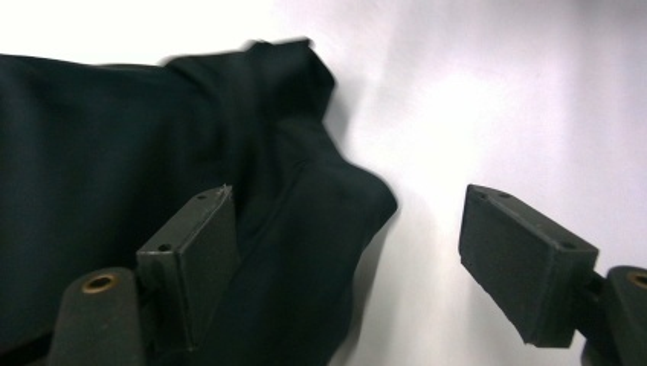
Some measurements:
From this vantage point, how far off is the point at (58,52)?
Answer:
It's about 26.2 cm away.
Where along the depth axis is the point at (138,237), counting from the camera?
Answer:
The point at (138,237) sits about 12.0 cm away.
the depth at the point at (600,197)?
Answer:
The depth is 15.4 cm.
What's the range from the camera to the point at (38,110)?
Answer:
The camera is 13.0 cm from the point at (38,110).
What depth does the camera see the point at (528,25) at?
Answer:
Roughly 20.6 cm.
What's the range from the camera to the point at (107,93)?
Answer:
15.0 cm, roughly.
